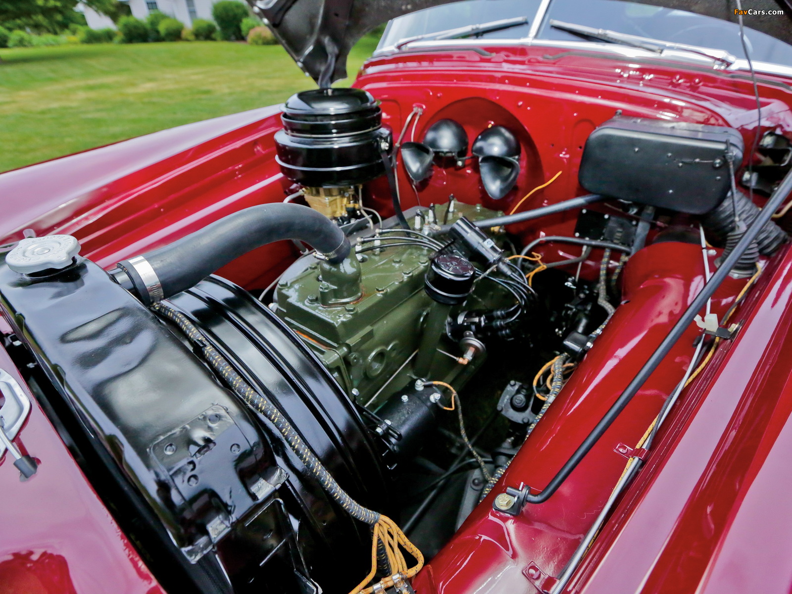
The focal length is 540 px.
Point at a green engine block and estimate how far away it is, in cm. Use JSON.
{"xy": [377, 319], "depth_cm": 93.2}
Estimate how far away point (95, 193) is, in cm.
102.4
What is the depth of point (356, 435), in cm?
71.7
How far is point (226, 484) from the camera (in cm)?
47.5
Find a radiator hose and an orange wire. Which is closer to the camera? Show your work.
Radiator hose: pixel (226, 248), depth ≈ 66.4 cm
Orange wire: pixel (534, 190), depth ≈ 118.9 cm
Compare the depths: 66.4 < 118.9
Answer: radiator hose
